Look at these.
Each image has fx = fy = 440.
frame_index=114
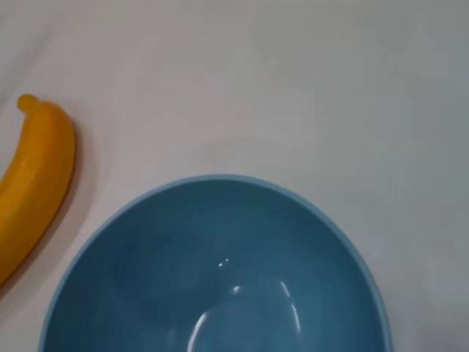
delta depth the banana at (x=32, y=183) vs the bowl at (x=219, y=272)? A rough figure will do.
By about 4cm.
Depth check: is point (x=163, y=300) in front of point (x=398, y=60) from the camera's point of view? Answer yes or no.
Yes
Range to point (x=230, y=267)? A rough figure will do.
24cm, roughly.
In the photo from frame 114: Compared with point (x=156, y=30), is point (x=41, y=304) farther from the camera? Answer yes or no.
No
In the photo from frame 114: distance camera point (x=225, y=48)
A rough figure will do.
33cm, roughly.
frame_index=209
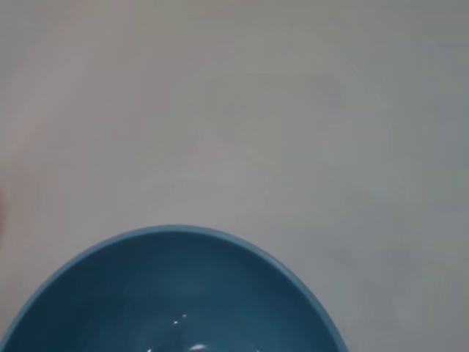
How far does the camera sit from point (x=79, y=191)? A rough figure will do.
The depth is 32cm.
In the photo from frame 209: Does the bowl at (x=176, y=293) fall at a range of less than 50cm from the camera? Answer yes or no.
Yes
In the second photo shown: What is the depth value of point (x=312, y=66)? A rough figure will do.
It's 34cm away.
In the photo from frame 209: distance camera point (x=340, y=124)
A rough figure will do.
It's 30cm away.
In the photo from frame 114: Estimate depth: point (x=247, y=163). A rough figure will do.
I'd estimate 29cm.
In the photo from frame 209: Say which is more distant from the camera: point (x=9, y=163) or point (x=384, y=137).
Point (x=9, y=163) is farther.
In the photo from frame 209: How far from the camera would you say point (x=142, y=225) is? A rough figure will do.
Close to 30cm.
